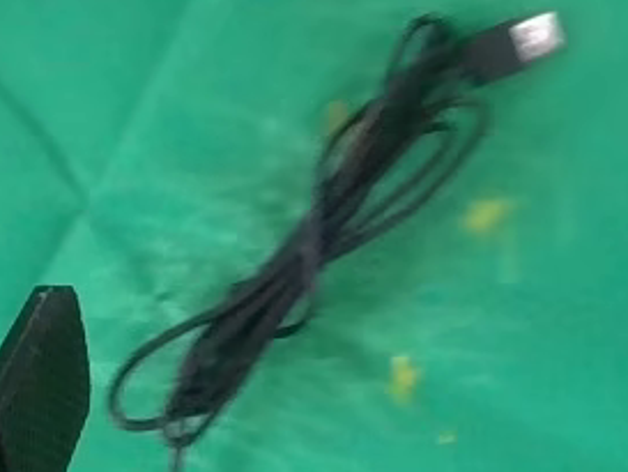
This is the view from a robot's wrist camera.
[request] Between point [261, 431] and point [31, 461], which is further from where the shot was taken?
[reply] Point [261, 431]
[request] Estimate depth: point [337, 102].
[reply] Roughly 29.5 cm
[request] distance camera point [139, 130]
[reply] Roughly 28.0 cm
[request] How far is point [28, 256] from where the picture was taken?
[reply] Roughly 27.6 cm
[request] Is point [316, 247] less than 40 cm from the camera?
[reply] Yes
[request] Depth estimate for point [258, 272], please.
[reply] Roughly 29.4 cm
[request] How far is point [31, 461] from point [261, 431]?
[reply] Roughly 18.7 cm
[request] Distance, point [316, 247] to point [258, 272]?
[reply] Roughly 1.8 cm
